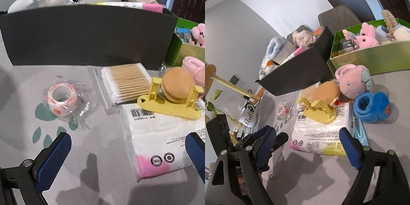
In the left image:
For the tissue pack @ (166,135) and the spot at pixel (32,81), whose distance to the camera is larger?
The spot at pixel (32,81)

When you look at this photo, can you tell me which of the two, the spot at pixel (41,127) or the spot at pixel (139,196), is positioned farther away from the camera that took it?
The spot at pixel (41,127)

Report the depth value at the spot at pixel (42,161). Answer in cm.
About 7.8cm

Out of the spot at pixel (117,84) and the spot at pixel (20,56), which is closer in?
The spot at pixel (117,84)

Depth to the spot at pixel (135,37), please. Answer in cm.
About 20.4cm

